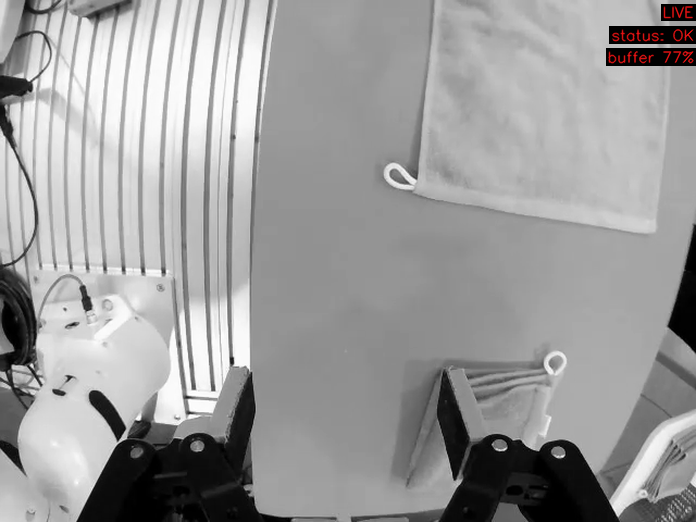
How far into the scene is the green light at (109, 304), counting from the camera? 45.1cm
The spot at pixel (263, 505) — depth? 45.3cm
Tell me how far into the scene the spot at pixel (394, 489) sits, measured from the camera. 46.8cm
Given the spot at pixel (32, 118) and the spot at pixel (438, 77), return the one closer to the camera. The spot at pixel (438, 77)
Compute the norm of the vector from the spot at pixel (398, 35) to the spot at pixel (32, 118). 49.1cm
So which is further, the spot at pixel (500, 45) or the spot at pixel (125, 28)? The spot at pixel (125, 28)
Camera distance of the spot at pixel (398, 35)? 31.0cm
